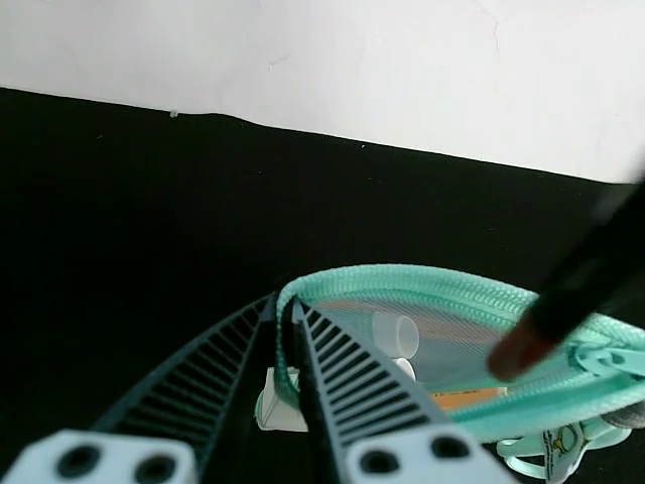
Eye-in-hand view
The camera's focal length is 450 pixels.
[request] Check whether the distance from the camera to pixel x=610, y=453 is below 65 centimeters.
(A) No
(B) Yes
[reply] B
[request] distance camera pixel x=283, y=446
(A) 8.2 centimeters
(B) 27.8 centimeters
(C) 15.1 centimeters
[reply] B
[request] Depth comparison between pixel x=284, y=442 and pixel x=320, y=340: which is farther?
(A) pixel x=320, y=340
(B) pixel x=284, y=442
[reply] B
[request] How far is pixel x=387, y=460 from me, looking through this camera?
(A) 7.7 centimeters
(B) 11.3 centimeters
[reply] A
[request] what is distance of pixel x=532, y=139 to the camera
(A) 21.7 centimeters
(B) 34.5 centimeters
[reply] B
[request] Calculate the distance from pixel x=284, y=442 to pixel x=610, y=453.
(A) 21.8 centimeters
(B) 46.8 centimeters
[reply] A
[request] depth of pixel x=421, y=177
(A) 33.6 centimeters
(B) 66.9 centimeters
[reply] A
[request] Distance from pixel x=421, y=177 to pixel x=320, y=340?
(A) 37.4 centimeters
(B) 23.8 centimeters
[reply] B
